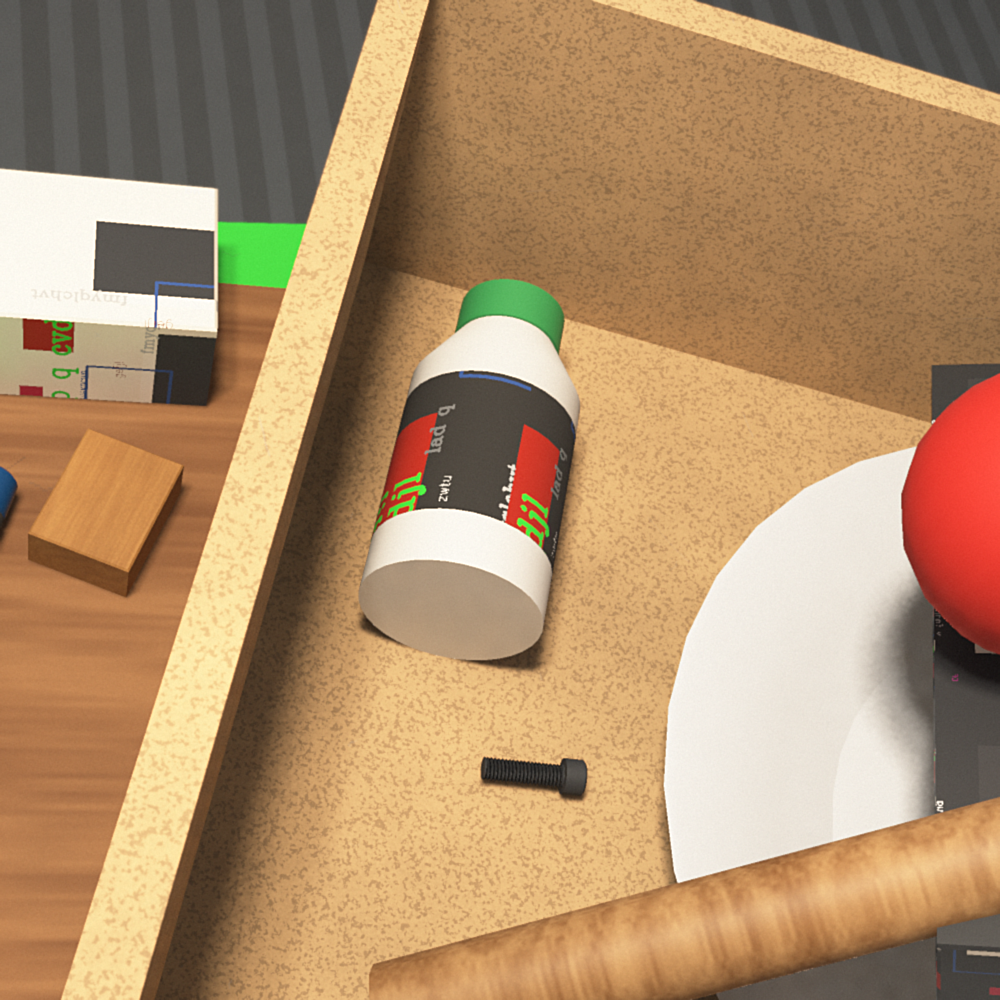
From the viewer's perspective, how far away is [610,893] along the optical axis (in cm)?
41.3

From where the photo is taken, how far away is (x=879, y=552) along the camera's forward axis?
0.471m

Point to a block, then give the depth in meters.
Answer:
(105, 512), 0.424 meters

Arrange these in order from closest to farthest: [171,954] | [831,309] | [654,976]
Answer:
[654,976]
[171,954]
[831,309]

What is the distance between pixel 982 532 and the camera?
346mm

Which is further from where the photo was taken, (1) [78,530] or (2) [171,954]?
(1) [78,530]

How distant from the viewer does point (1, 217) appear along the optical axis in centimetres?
43.9

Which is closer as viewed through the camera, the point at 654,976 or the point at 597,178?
the point at 654,976

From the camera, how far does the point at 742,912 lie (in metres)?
0.353

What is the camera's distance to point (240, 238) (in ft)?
1.643

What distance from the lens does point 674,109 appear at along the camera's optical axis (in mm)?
435

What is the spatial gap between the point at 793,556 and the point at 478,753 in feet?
0.342

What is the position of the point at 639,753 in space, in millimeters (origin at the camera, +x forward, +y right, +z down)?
(436, 37, 66)

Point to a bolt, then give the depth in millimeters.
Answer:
(539, 773), 419 millimeters

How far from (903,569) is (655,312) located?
106 mm

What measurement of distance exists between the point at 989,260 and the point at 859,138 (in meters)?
0.058

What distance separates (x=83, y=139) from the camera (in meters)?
1.653

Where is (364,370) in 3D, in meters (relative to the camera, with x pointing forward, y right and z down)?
(0.482, -0.039, -0.038)

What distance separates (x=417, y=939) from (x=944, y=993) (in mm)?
121
